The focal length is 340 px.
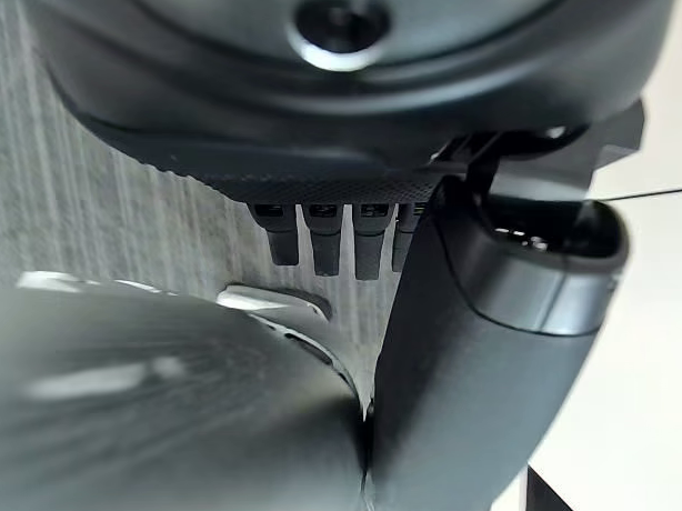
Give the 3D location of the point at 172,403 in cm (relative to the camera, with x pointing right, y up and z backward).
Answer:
(-3.0, -2.7, -6.1)

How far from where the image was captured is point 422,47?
46 millimetres

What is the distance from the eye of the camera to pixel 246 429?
0.067 meters

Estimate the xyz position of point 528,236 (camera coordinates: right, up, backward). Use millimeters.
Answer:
(34, 3, -59)

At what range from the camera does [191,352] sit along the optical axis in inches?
2.93

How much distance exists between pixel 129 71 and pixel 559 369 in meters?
0.088

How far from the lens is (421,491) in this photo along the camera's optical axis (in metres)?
0.087

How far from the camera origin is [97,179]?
1.675 feet

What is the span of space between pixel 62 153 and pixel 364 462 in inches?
24.02

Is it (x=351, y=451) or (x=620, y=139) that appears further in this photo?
(x=351, y=451)

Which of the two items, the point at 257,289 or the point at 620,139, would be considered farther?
the point at 257,289

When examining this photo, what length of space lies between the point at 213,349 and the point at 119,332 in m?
0.019

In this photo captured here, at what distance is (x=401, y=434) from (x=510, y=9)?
85 millimetres

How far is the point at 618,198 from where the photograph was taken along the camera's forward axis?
1.169 ft

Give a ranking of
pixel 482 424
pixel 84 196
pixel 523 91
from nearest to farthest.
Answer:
pixel 523 91, pixel 482 424, pixel 84 196

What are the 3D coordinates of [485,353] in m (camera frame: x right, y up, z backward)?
(0.028, -0.019, -0.062)

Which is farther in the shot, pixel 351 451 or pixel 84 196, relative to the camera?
pixel 84 196

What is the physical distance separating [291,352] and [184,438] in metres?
0.038

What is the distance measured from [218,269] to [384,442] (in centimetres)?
52.8

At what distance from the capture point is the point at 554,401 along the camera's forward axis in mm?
67

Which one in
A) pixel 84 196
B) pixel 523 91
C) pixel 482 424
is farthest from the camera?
pixel 84 196

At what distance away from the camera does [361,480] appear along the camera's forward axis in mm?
91

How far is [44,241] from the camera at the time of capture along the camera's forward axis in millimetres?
513
